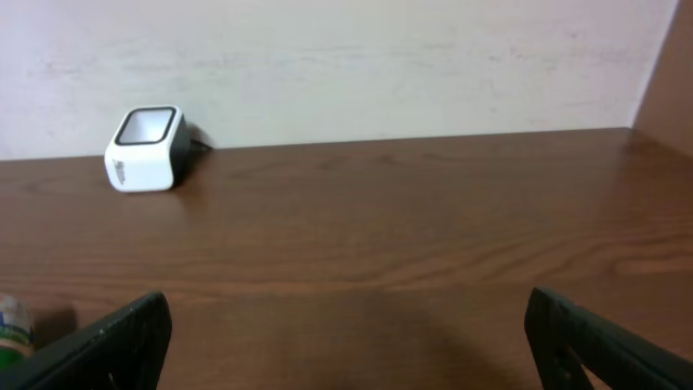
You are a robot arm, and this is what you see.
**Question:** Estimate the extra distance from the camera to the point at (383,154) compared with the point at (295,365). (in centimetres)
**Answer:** 29 cm.

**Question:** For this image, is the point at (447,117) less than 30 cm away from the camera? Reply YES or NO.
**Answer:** NO

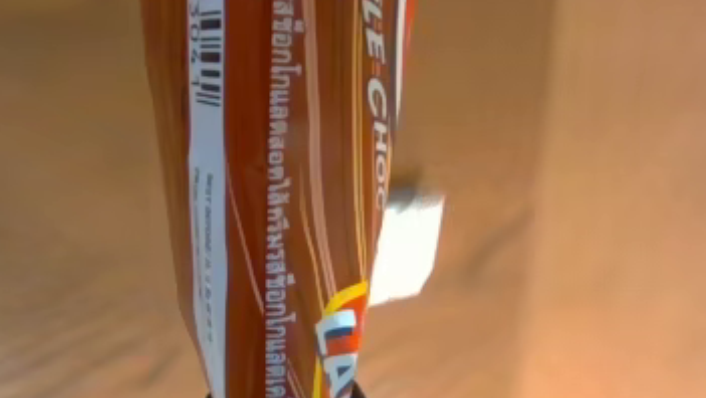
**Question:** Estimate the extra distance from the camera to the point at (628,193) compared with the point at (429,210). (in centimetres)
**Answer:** 16 cm.

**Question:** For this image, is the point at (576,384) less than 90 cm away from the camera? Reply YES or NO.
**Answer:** YES

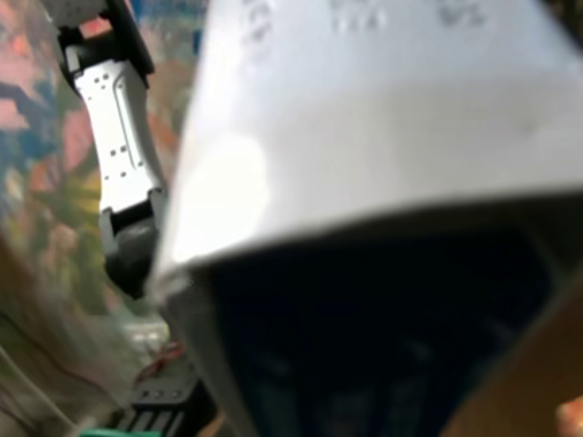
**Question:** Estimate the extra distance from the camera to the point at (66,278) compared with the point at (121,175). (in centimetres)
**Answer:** 104 cm.

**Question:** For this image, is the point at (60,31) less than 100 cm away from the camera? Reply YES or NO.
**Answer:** YES

